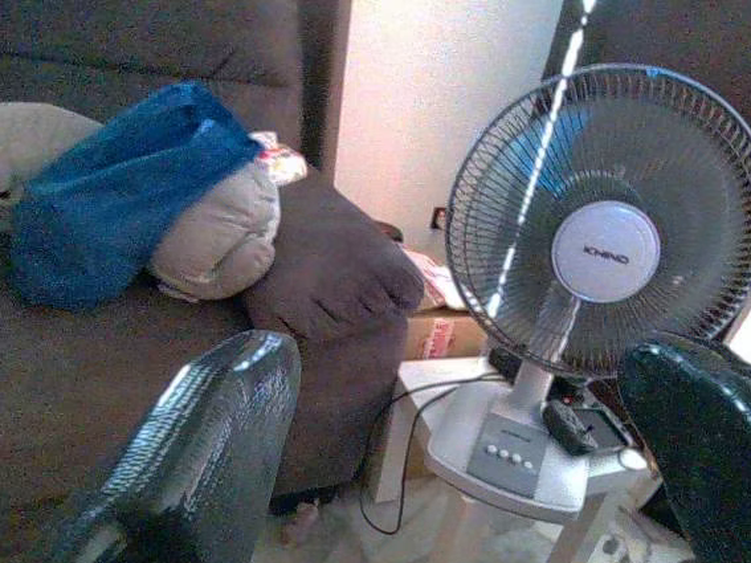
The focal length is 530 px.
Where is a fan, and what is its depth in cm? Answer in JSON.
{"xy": [611, 212], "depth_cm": 53.6}
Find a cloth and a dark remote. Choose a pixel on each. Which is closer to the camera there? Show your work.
Cloth: at (93, 217), depth ≈ 72.6 cm
Dark remote: at (570, 431), depth ≈ 81.8 cm
Comparison: 72.6 < 81.8
Closer to the camera: cloth
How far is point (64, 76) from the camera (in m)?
0.98
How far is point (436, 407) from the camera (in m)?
0.92
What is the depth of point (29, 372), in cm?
68.3
